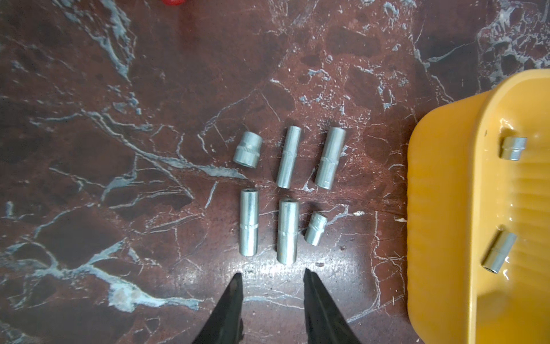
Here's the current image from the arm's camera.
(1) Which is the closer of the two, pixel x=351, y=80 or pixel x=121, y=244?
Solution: pixel x=121, y=244
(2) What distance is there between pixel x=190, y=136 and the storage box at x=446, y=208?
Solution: 0.200 m
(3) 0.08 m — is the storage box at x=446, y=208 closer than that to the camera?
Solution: no
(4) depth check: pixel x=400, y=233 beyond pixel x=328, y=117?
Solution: yes
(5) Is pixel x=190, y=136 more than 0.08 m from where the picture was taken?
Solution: yes
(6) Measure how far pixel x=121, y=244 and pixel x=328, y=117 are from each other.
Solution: 0.188 m
